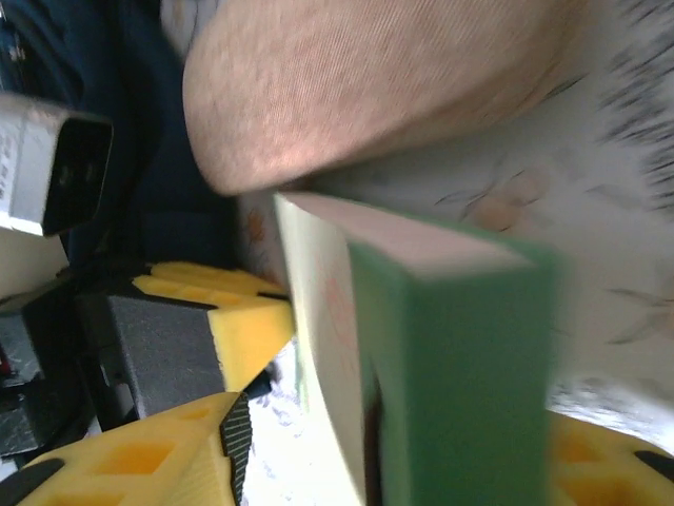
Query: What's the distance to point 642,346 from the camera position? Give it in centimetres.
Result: 9.0
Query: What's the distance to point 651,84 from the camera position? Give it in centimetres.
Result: 7.9
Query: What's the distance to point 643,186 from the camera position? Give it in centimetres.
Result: 8.3
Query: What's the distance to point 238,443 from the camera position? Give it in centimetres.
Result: 8.5
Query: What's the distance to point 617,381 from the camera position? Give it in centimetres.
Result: 9.5
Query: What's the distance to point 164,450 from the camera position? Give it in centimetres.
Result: 6.9
